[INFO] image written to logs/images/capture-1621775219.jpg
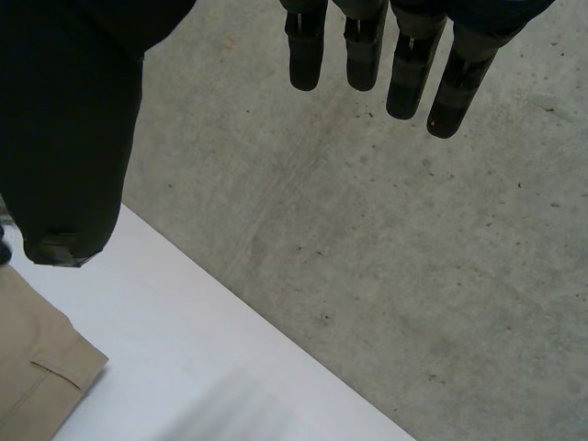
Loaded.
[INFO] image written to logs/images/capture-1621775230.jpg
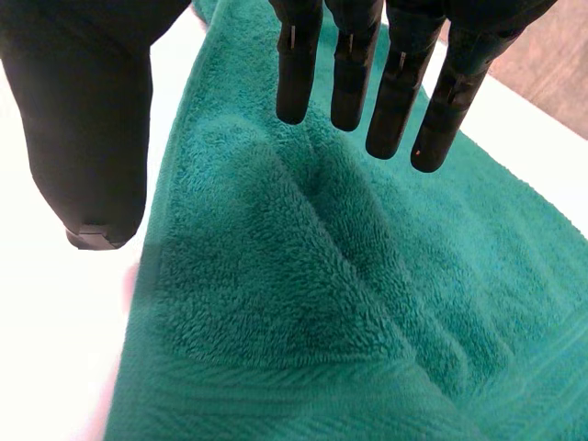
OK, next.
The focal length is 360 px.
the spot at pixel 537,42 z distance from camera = 65 cm
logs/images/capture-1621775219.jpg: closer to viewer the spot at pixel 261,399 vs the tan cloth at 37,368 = The tan cloth at 37,368
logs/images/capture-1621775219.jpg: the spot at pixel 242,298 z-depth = 72 cm
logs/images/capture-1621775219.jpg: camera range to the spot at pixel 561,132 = 55 cm
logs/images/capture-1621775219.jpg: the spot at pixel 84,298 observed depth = 46 cm
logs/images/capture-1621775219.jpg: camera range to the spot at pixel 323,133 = 67 cm
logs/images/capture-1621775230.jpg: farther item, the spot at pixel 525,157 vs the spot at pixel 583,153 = The spot at pixel 583,153
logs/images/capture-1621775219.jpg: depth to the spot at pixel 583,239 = 54 cm
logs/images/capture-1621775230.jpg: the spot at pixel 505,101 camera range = 58 cm
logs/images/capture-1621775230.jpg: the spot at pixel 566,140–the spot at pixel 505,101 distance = 11 cm
